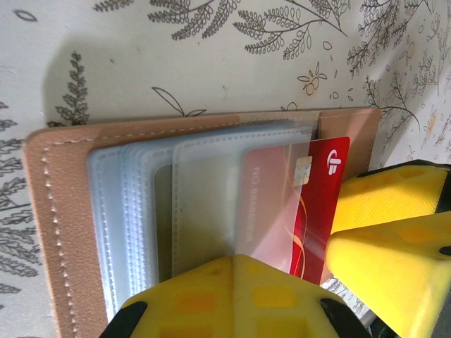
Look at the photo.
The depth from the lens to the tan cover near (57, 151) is 6.2 centimetres.
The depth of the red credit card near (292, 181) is 10.0 centimetres.
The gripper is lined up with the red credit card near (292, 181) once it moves 2.2 centimetres right and 2.4 centimetres up.
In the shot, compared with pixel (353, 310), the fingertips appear higher.
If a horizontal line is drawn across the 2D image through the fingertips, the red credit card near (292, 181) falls above it.
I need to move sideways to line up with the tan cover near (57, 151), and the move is 4.0 centimetres left.
